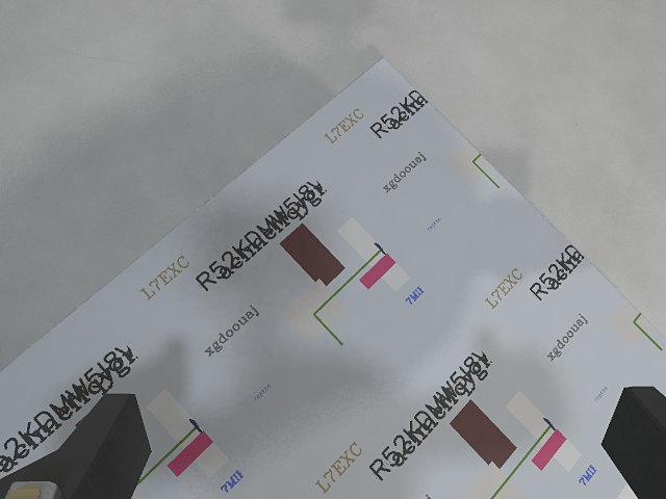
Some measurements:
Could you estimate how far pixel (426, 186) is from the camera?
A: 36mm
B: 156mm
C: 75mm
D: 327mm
B
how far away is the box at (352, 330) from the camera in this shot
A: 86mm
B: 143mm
B
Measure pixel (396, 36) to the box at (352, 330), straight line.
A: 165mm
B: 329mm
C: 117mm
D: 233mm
A
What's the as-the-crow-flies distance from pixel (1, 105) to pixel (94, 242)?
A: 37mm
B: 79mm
B
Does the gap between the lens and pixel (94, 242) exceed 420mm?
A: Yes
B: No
B
